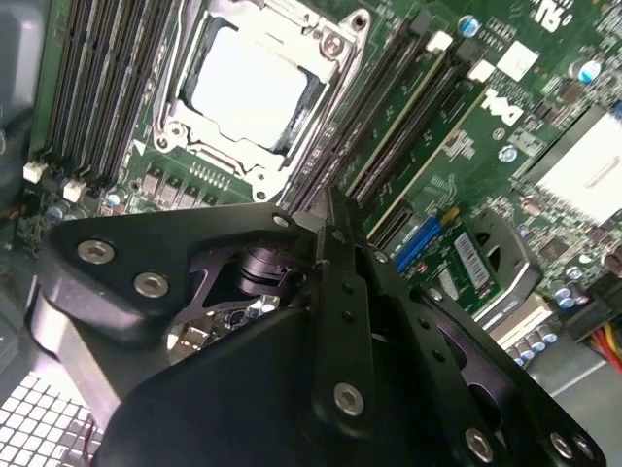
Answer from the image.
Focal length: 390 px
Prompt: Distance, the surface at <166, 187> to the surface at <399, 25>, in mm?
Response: ~135 mm.

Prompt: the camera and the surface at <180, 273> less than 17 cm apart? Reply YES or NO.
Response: YES.

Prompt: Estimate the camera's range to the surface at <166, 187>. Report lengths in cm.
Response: ~20.0 cm.

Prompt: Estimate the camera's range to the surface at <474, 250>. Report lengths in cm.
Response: ~16.5 cm.

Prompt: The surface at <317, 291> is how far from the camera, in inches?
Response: ~3.6 in.

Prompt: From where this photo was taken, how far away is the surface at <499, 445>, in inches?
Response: ~2.7 in.

